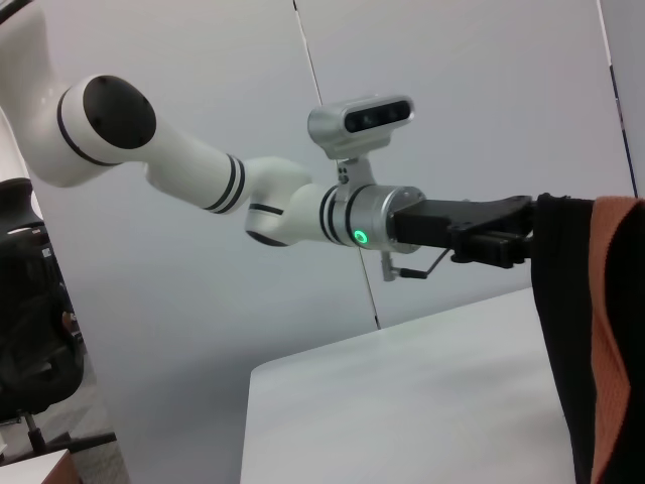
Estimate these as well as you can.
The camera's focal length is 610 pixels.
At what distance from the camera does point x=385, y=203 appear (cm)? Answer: 52.7 cm
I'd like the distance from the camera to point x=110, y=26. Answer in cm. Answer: 80.2 cm
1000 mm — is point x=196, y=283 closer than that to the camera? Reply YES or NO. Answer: YES
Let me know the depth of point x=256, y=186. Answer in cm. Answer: 62.9 cm
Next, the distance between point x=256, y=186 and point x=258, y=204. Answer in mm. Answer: 22 mm
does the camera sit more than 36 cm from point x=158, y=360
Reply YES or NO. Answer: YES
